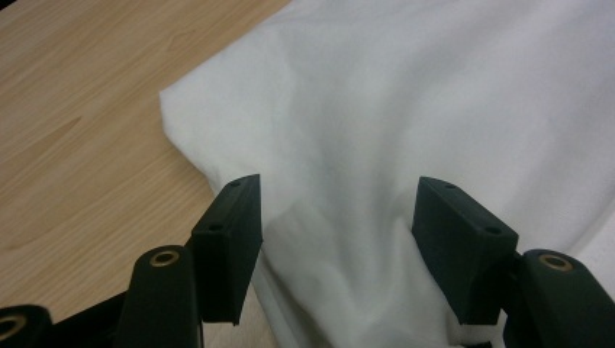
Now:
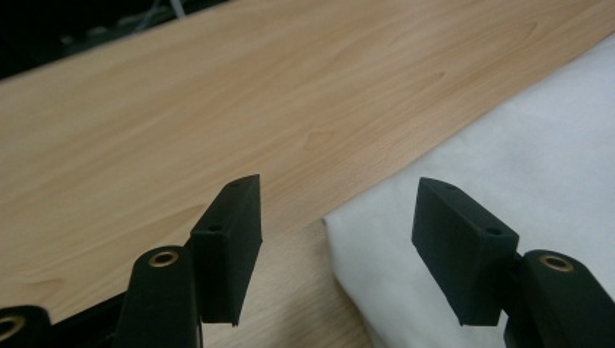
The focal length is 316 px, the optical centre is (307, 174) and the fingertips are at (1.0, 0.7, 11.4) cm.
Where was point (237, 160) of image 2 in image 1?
[109, 75]
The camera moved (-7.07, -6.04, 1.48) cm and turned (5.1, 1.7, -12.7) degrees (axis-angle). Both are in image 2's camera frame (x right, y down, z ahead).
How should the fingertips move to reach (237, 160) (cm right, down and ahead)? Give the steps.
In image 1: (109, 75)
Lens distortion: small
With the camera's turn undone = (109, 75) rotated by (-5.1, -1.7, 12.7) degrees = (125, 62)
Parallax in x = 125 − 237 = -112 px
Pixels from centre = 125 − 307 = -182 px
Depth = (focal length × move right − pixels from centre × move ahead) ÷ parallax = (316 × (-7.07) − (-182) × 1.48) ÷ (-112) = (-2234.12 − (-269.36)) ÷ (-112) = -1964.76 ÷ (-112) = 17.5 cm
Right of the camera = (x − centre x) × depth ÷ focal length = (237 − 307) × 17.5 ÷ 316 = -3.9 cm
Down from the camera = (y − centre y) × depth ÷ focal length = (160 − 174) × 17.5 ÷ 316 = -0.8 cm
Offset = (right, down, depth) − fingertips = (-3.9, -0.8, 17.5) − (1.0, 0.7, 11.4) = (-4.9, -1.5, 6.1) cm
Between the fingers? no
